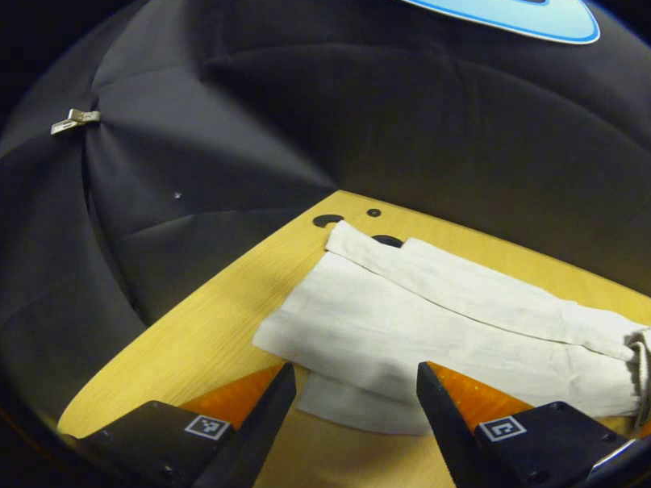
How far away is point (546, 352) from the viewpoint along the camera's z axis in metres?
0.174

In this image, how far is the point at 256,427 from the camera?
74 mm

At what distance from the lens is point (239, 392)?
0.334 ft

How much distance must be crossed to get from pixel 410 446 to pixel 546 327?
0.718 ft

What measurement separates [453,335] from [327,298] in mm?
134

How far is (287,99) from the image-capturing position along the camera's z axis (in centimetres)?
34.1

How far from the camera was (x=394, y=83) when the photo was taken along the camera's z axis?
0.252m

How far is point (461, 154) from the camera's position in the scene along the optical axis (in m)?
0.284

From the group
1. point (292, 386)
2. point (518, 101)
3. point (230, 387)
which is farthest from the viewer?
point (518, 101)

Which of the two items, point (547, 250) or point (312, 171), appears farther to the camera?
point (312, 171)

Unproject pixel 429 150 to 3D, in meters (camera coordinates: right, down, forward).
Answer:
(0.136, -0.146, 0.307)

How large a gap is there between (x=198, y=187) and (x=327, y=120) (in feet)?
0.886

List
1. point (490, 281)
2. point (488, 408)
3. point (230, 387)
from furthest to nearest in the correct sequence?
point (490, 281) > point (230, 387) > point (488, 408)

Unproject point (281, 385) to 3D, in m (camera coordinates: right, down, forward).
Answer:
(-0.026, 0.084, 0.116)

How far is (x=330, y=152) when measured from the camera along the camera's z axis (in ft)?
1.311

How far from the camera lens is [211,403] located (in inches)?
3.42

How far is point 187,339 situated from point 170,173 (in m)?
0.359

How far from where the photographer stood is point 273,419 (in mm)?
95

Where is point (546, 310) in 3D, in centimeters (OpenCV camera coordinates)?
(26.9, 9.2, 22.1)

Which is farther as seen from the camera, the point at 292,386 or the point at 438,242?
the point at 438,242

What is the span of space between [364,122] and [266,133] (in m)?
0.177

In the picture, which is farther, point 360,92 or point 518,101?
point 360,92

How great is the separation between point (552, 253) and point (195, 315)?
0.508m
